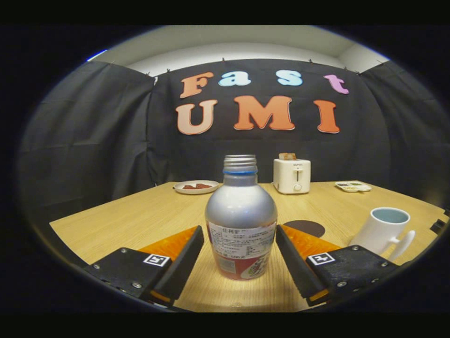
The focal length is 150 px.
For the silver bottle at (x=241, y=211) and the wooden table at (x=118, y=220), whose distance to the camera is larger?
The wooden table.
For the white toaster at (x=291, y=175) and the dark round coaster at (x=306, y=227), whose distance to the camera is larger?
The white toaster.
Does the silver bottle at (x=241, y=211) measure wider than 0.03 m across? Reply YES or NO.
YES.
